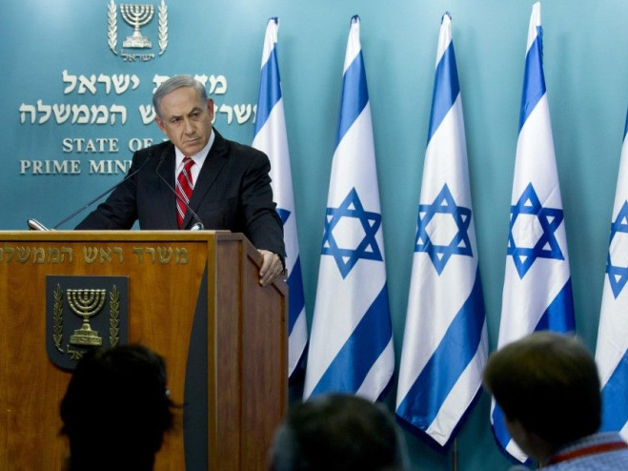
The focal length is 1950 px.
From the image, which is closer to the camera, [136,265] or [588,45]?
[136,265]

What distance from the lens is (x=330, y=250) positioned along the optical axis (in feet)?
33.1

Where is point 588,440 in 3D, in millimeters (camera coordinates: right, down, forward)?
(504, 375, 3587)

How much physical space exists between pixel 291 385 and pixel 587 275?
1.71 meters

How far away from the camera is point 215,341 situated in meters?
5.40

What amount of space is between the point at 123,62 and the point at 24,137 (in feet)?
2.30

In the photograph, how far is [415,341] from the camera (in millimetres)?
10054

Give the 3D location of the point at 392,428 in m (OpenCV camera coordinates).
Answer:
(0.11, 0.26, 2.67)

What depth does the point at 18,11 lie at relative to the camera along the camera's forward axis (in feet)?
35.9

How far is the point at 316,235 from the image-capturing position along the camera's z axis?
10680mm

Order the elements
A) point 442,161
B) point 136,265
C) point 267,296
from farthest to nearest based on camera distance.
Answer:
point 442,161 → point 267,296 → point 136,265

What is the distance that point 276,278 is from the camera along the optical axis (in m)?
6.75

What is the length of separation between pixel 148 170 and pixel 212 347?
2.09 meters

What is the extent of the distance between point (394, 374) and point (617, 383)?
1.44 metres

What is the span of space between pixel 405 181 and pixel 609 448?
703cm

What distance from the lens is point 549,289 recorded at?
9749mm

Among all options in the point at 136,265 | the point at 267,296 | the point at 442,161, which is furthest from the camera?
the point at 442,161

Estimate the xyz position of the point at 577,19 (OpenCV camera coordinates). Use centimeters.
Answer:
(138, -113, 1019)

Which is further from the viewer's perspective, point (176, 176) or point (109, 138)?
point (109, 138)

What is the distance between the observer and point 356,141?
10172 mm

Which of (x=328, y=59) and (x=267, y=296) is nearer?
(x=267, y=296)

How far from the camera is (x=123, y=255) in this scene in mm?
5583

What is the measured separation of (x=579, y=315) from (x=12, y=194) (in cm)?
321
